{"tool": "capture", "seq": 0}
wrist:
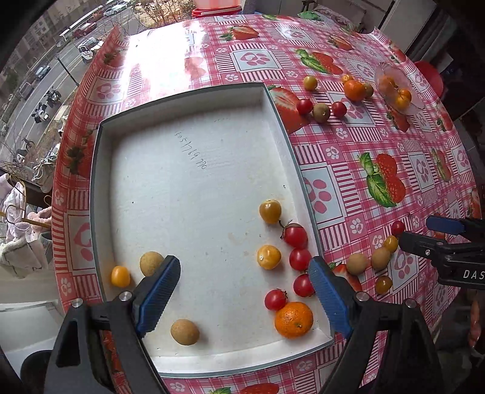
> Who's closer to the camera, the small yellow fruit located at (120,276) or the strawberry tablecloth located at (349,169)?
The small yellow fruit.
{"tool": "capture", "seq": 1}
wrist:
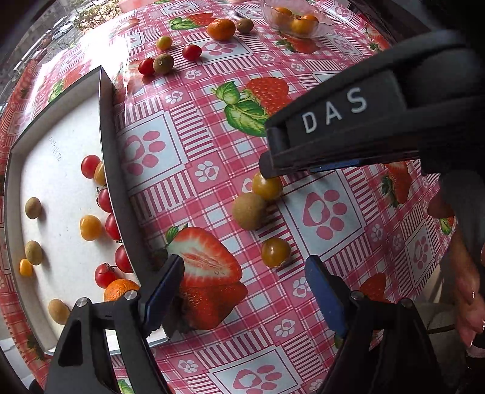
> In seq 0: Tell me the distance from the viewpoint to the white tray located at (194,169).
Approx. 0.187 meters.
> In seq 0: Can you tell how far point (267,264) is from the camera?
Approx. 0.156 meters.
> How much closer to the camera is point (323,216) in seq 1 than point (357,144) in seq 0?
0.059 meters.
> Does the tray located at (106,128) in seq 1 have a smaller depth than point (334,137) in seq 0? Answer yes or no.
Yes.
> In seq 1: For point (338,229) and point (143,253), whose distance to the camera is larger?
Point (338,229).
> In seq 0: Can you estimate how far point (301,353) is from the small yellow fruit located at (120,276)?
Approx. 0.187 meters.
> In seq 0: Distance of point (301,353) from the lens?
Approx. 0.127 meters.
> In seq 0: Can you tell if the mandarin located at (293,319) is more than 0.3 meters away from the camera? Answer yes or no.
No.
